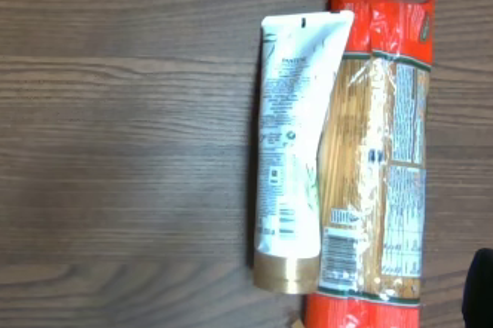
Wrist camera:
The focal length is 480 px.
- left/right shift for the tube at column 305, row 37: Right 7.8 cm
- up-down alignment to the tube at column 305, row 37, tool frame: Down 4.5 cm
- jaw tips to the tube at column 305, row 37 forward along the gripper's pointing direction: 28.8 cm
